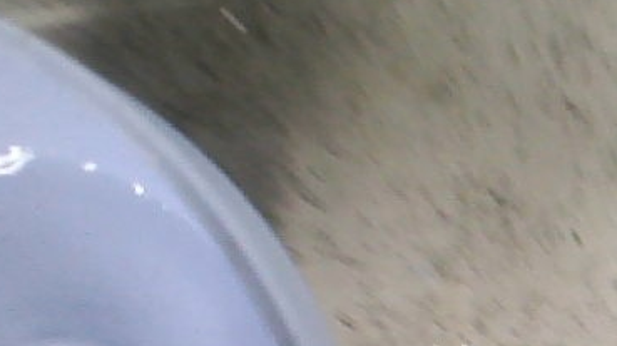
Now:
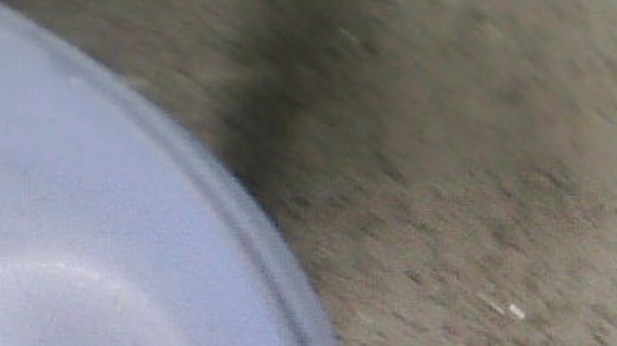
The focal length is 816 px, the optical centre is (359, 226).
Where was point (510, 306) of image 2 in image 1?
out of view
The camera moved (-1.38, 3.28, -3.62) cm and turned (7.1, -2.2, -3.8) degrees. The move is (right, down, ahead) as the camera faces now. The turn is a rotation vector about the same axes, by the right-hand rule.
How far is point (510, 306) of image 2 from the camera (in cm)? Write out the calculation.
In image 1: out of view, so can't triangulate
Depth by eye ≈ 22.3 cm
